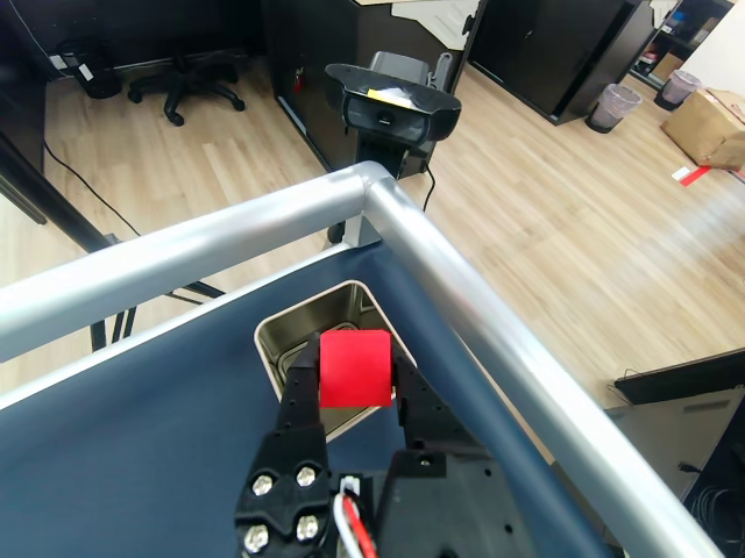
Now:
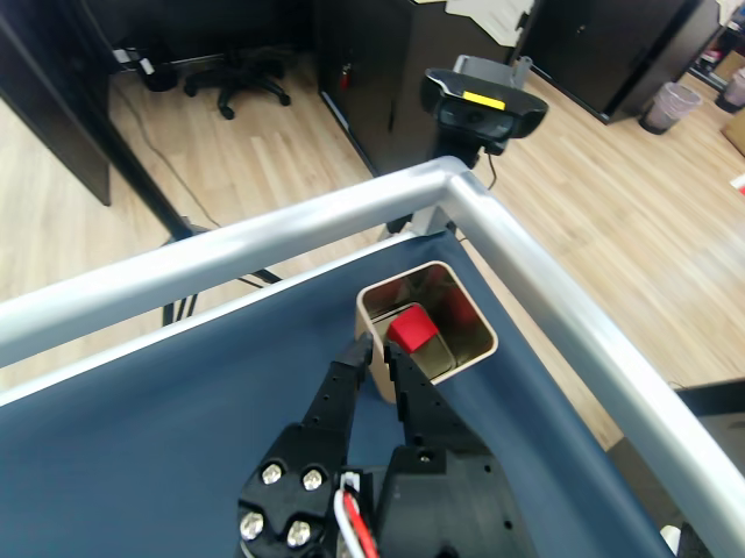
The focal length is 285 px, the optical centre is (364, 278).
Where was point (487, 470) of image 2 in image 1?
on the gripper
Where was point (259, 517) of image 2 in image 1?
on the gripper
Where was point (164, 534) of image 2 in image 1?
out of view
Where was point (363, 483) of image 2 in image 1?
on the gripper
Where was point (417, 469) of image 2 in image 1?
on the gripper
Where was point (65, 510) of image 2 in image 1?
out of view
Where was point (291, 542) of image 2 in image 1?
on the gripper
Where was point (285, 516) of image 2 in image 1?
on the gripper
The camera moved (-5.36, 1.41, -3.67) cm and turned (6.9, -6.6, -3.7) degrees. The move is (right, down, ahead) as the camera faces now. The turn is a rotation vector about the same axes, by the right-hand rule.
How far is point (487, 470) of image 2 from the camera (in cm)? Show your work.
In image 1: it moves with the camera, so can't triangulate
Depth by eye ≈ 7.9 cm
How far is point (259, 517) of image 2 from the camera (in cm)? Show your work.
In image 1: it moves with the camera, so can't triangulate
Depth by eye ≈ 7.1 cm
